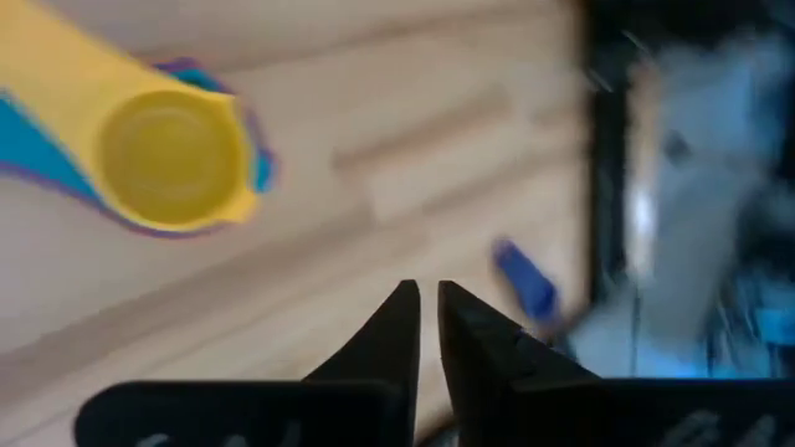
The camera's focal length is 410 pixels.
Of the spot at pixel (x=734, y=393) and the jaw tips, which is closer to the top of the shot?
the jaw tips
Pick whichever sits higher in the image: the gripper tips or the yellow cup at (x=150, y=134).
the yellow cup at (x=150, y=134)
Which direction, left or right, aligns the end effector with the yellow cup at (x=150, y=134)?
left
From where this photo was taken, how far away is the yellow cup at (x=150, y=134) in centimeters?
roughly 18.7 cm
